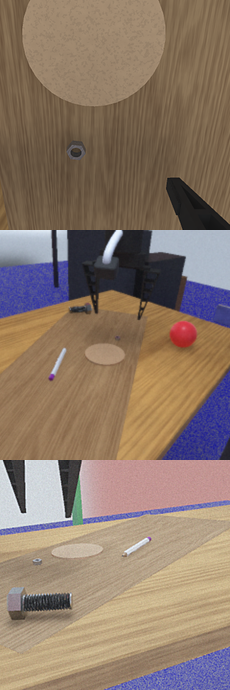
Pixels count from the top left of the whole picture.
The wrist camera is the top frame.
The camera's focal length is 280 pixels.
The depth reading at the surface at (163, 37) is 18 cm.
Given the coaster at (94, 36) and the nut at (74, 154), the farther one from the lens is the nut.
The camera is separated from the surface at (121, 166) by 23 cm.
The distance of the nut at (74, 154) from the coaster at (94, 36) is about 9 cm.
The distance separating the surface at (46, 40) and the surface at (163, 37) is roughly 7 cm.
